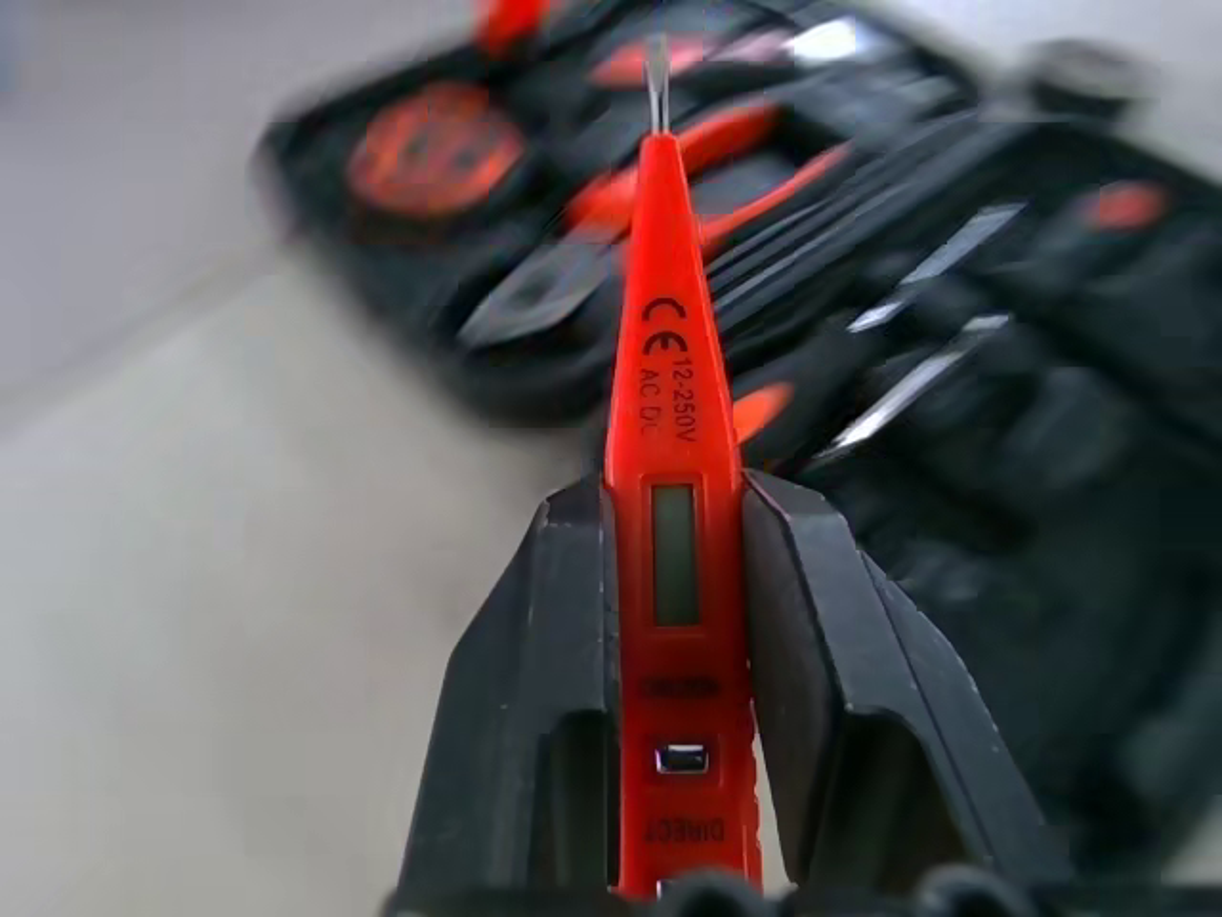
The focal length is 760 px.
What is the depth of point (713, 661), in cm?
8.5
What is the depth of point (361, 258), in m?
0.20
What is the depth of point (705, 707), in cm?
8.5
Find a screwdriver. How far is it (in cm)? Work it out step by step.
Position in the image: (673, 472)
Endpoints: (606, 469), (740, 464)
Apparent span = sqrt((740 - 606)^2 + (469 - 464)^2) = 134 px
Physical span ≈ 1.6 cm
Depth = focal length * physical span / apparent span = 760 * 1.6 / 134 = 9.1 cm
